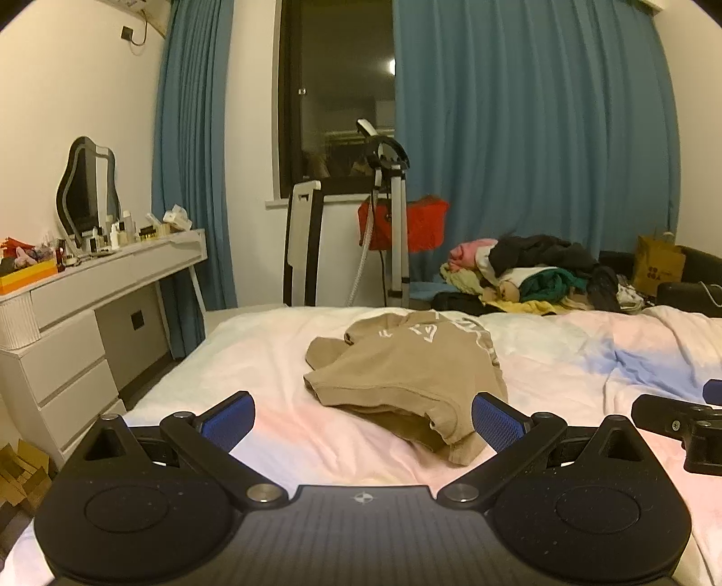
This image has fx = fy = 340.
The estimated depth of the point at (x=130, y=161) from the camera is 1.35 m.
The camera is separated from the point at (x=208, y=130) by 1.50 m.
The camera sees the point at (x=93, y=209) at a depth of 1.12 m.
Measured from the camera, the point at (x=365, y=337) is 0.45 m away.
